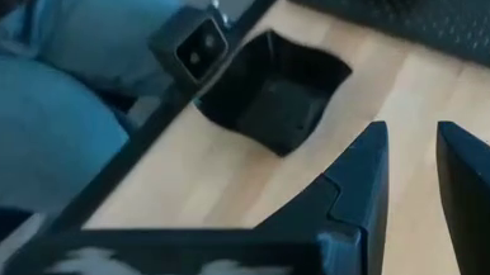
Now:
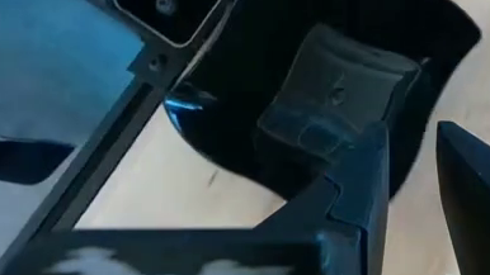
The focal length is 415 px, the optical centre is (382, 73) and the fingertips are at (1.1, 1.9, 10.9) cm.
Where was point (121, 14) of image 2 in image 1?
[175, 61]
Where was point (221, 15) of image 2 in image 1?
[220, 66]
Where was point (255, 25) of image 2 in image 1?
[241, 70]
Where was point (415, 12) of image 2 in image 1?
[325, 65]
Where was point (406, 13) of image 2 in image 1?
[320, 66]
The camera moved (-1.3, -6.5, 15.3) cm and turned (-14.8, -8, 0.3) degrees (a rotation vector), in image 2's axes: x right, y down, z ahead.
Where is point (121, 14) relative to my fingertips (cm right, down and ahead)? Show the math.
In image 1: (175, 61)
Lens distortion: small
Corrected for the turn = (175, 61) rotated by (14.8, 8, -0.3) degrees = (236, -45)
Shift in x = 236 - 121 = 115 px
Pixels from centre = 236 - 382 = -146 px
Depth = (focal length · move right - pixels from centre · move ahead) / shift = (415 · (-1.3) - (-146) · 15.3) / 115 = (-539.5 - (-2233.8)) / 115 = 1694.3 / 115 = 14.7 cm
Right of the camera ≈ -9.4 cm
Down from the camera ≈ -2.1 cm
Offset = (right, down, depth) - fingertips = (-9.4, -2.1, 14.7) - (1.1, 1.9, 10.9) = (-10.5, -4.0, 3.8) cm
If I closed now, would that point be between the fingertips? no
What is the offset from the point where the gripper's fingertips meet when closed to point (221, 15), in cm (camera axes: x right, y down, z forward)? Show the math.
In image 1: (220, 66)
Lens distortion: small
Corrected for the turn = (220, 66) rotated by (14.8, 8, -0.3) degrees = (279, -41)
Shift in x = 279 - 221 = 58 px
Pixels from centre = 279 - 382 = -103 px
Depth = (focal length · move right - pixels from centre · move ahead) / shift = (415 · (-1.3) - (-103) · 15.3) / 58 = (-539.5 - (-1575.9)) / 58 = 1036.4 / 58 = 17.9 cm
Right of the camera = (x - centre x) · depth / focal length = (221 - 382) · 17.9 / 415 = -6.9 cm
Down from the camera = (y - centre y) · depth / focal length = (15 - 73) · 17.9 / 415 = -2.5 cm
Offset = (right, down, depth) - fingertips = (-6.9, -2.5, 17.9) - (1.1, 1.9, 10.9) = (-8.0, -4.4, 7.0) cm
If I closed now, would that point be between the fingertips? no
